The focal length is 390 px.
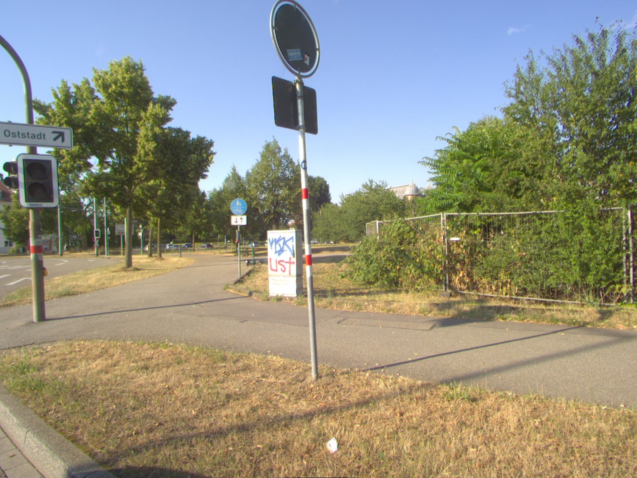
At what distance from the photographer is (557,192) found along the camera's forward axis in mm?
8177

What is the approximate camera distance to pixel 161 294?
34.9 ft

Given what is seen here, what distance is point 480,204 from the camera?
10803 millimetres

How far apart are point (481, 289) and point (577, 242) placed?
2150 millimetres

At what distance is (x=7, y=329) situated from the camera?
713 centimetres

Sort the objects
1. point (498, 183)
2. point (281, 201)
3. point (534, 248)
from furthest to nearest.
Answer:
point (281, 201)
point (498, 183)
point (534, 248)

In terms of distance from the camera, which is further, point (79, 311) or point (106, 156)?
point (106, 156)

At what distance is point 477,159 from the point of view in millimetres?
10400

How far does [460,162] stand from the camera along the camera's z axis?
35.4 feet

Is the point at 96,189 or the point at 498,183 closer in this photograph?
the point at 498,183

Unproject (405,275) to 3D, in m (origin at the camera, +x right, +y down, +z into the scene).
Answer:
(2.42, 0.99, 10.92)

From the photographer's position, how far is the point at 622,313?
5.90 m

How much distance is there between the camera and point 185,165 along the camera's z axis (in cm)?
1809

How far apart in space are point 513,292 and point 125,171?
713 inches

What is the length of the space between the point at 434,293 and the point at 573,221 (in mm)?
3314

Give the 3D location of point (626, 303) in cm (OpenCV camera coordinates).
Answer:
(573, 116, 724)

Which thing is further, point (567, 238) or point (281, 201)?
point (281, 201)

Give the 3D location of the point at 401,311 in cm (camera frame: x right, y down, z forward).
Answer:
(152, 129, 718)

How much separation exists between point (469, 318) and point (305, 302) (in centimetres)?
330

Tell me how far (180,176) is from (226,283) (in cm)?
724

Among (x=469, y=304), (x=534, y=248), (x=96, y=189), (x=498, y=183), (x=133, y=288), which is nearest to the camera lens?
(x=469, y=304)

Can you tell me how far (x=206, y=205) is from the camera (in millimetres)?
50521

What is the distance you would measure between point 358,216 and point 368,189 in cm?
531
